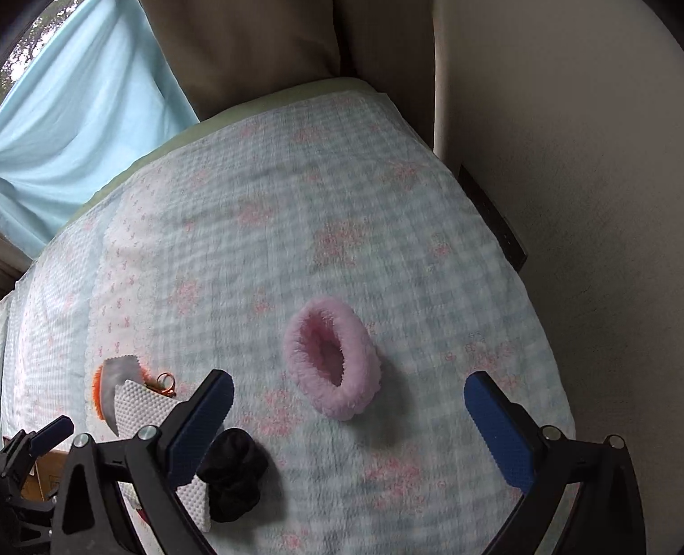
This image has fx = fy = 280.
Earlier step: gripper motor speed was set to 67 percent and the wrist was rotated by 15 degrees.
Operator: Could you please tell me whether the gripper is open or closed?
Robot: It is open.
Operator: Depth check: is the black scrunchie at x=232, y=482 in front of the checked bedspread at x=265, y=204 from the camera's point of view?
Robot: Yes
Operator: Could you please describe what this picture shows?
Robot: A gripper with dark blue pads is held over a checked, floral-patterned bed cover with a fluffy pink ring-shaped item and a few other small things lying on it.
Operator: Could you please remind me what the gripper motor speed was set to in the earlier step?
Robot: The gripper motor speed was set to 67 percent.
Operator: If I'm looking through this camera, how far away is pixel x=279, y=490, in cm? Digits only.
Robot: 16.1
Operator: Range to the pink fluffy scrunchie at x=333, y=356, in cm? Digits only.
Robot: 17.0
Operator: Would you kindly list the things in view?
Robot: In view are a fluffy pink ring, a bunched black fabric item, a white textured cloth, a grey and orange item, a checked bed cover, a light blue cloth, brown curtains and a gripper.
